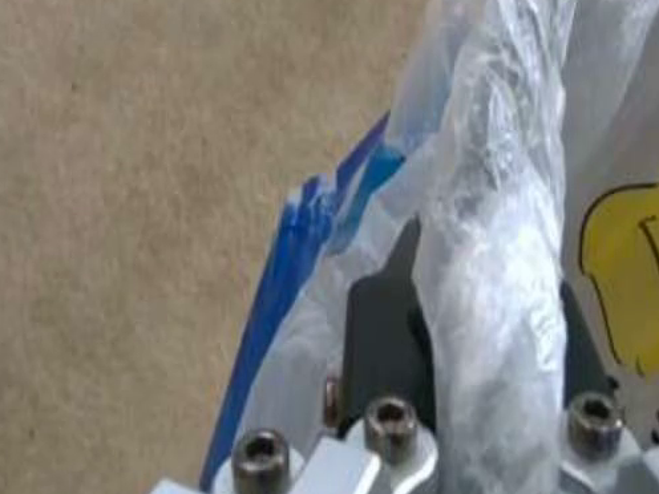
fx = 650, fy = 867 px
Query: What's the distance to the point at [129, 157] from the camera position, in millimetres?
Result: 591mm
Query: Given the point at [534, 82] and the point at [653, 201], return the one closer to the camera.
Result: the point at [534, 82]
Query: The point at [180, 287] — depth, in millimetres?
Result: 565mm
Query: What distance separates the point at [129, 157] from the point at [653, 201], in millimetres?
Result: 478mm
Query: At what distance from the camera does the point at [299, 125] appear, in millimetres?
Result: 690mm
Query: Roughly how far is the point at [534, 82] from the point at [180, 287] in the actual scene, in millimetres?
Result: 487mm
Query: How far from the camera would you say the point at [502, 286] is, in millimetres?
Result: 95mm
